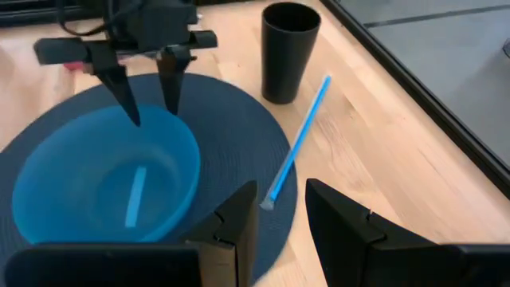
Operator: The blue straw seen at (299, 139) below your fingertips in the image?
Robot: No.
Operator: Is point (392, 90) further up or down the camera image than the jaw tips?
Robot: Up.
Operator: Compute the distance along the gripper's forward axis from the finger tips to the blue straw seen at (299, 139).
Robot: Approx. 25.3 cm.
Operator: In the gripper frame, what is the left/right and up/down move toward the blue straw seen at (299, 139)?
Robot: Right: 5.1 cm / down: 6.6 cm.
